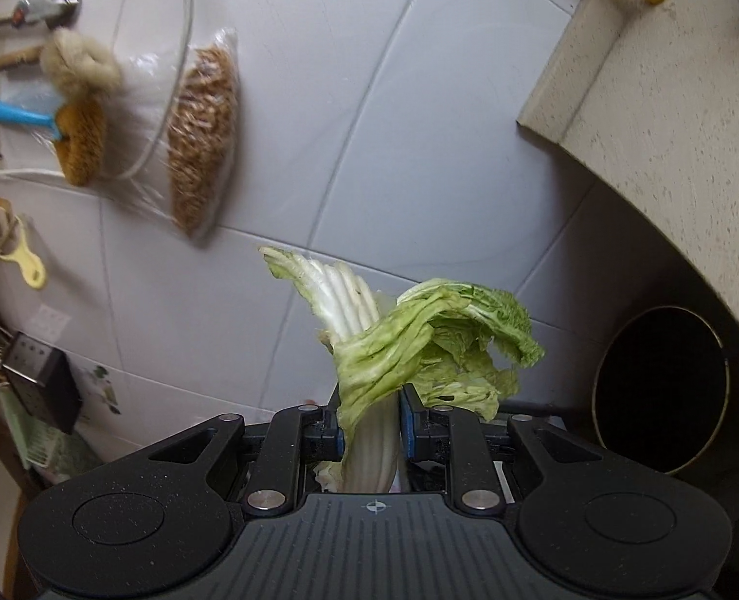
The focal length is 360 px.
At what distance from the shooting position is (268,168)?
31.9cm

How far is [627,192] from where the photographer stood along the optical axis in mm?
204

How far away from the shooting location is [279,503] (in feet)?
0.179

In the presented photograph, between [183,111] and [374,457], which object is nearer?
[374,457]

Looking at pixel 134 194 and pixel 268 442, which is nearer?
pixel 268 442

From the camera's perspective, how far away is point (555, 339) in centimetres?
47.0

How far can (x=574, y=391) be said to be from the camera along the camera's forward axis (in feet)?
1.837

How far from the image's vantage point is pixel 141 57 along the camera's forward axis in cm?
22.1

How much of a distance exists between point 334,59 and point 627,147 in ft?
0.796

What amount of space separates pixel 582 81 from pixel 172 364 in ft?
2.061

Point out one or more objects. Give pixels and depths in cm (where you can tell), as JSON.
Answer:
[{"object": "stone counter", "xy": [669, 101]}, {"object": "wilted cabbage leaf", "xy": [406, 340], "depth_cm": 12.2}, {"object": "table", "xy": [669, 126]}, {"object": "dark round bin", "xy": [661, 391]}]

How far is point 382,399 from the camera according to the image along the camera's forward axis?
0.120 metres

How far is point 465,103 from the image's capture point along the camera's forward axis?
0.277 m

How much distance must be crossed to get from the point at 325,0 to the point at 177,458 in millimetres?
316

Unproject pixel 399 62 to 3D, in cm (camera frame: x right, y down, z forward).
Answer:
(2.3, -19.6, 25.3)

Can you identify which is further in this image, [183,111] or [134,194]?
[134,194]

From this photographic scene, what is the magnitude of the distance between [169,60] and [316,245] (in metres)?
0.244

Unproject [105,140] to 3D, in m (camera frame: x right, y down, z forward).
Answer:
(-0.238, -0.145, 0.240)
